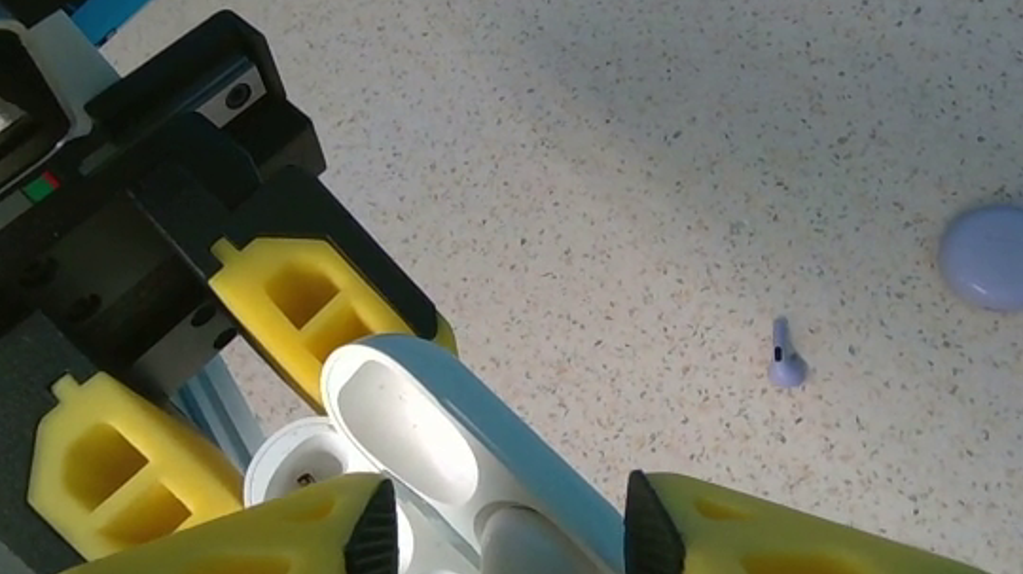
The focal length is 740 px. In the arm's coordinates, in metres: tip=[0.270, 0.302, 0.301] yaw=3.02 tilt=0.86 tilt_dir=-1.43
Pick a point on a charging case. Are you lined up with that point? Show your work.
Charging case: at (413, 419)
Where the gripper would land if it went straight down: (530, 508)
Offset right in the picture ≈ -0.019 m
Offset up in the picture ≈ 0.013 m
Picture right, in the arm's axes = (cos(yaw), sin(yaw)) = (cos(3.02), sin(3.02)) = (-0.993, 0.121)
Picture up, in the arm's axes = (-sin(yaw), cos(yaw)) = (-0.121, -0.993)
Move = offset right · picture right + offset up · picture up = -0.019 · (-0.993, 0.121) + 0.013 · (-0.121, -0.993) = (0.017, -0.015) m
New position = tip + move = (0.270, 0.302) + (0.017, -0.015) = (0.287, 0.287) m
Distance to move = √(0.017² + (-0.015)²) = 0.023 m
Lined up (within 0.02 m)? 0.023 ≥ 0.02, so no
